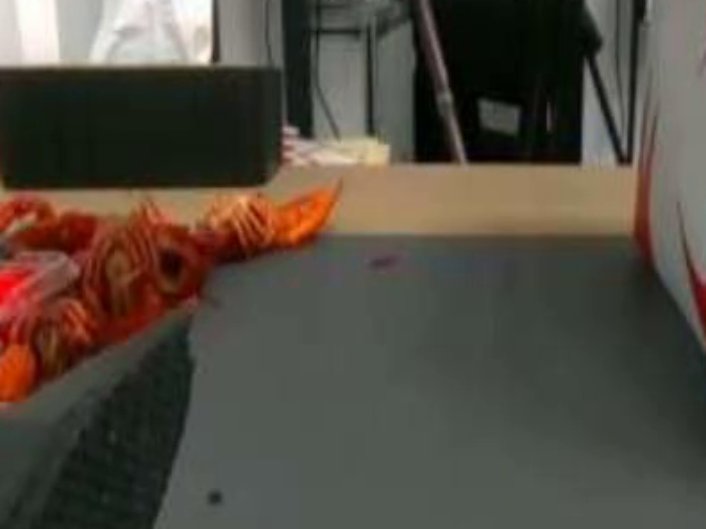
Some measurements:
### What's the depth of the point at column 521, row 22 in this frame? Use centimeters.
269.8 cm

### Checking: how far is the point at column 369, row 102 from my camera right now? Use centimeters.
193.0 cm

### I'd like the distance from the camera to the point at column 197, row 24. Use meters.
0.813 m

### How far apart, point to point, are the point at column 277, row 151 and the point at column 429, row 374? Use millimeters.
466 mm

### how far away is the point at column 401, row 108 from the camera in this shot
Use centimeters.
261.4 cm

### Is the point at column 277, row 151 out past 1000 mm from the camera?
no

